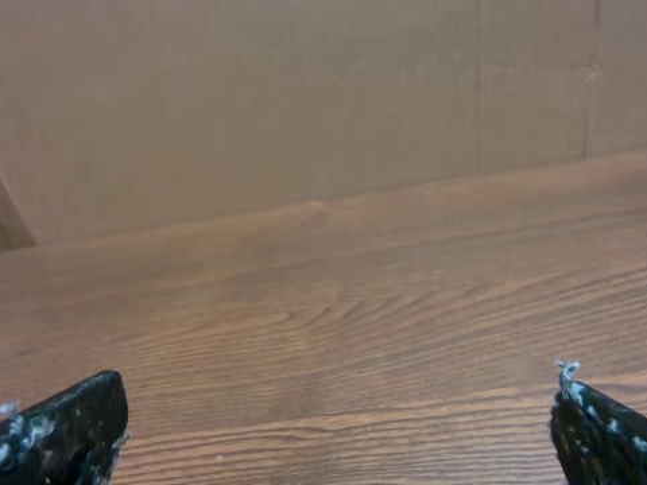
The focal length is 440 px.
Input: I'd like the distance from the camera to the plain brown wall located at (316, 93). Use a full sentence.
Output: The plain brown wall located at (316, 93) has a depth from the camera of 567 mm.
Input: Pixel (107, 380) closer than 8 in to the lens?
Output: Yep
